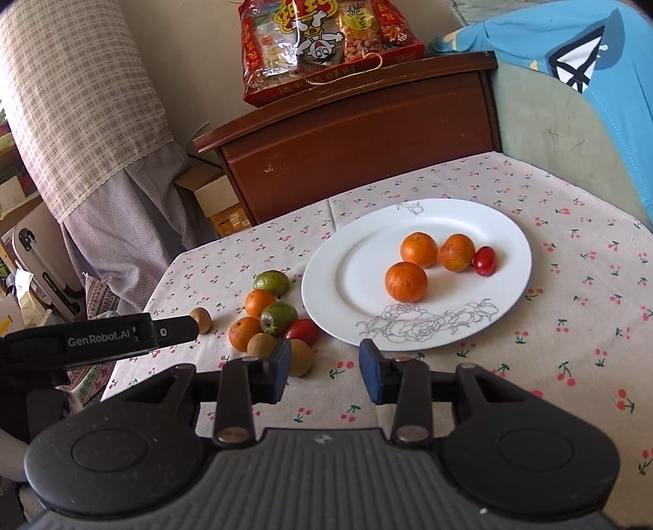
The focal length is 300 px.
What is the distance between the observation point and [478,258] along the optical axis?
21.4 centimetres

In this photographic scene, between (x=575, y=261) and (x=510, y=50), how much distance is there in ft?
0.97

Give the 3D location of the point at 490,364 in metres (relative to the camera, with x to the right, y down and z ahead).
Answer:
(0.105, 0.056, 0.163)

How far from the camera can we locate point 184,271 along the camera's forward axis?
0.44 meters

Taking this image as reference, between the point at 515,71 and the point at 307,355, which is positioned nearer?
the point at 307,355

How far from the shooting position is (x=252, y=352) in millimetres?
224

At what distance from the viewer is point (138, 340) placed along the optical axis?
0.470ft

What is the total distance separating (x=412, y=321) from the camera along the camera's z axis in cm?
20.8

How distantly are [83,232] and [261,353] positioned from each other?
595mm

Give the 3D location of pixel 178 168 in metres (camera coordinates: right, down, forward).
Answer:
(-0.345, -0.254, 0.644)

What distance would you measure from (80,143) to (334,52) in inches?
22.02

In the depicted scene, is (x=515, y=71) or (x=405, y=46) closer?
(x=515, y=71)

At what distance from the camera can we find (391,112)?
0.40 metres

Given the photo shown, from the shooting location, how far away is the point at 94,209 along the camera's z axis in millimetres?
509

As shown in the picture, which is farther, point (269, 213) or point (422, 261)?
point (269, 213)

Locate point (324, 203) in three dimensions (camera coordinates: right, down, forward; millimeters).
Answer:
(3, -105, 443)

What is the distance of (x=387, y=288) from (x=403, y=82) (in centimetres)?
32.9

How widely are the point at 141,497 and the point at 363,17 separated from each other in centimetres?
69.2

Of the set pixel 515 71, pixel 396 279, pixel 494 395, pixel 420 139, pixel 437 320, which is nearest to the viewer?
pixel 494 395

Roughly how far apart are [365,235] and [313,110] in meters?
0.22

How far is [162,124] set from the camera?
1.967 feet

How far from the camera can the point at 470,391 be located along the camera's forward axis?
7.0 cm

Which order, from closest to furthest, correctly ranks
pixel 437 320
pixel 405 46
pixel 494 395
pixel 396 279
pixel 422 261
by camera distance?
pixel 494 395 < pixel 437 320 < pixel 396 279 < pixel 422 261 < pixel 405 46
